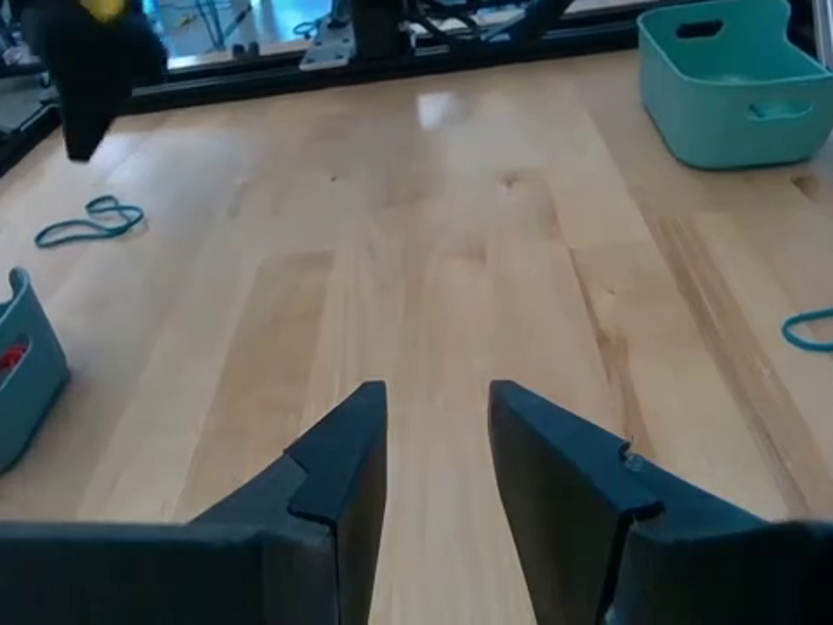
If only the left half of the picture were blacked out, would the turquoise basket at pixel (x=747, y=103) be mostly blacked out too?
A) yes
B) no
B
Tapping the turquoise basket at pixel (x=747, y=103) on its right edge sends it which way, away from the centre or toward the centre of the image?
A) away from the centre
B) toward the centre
B
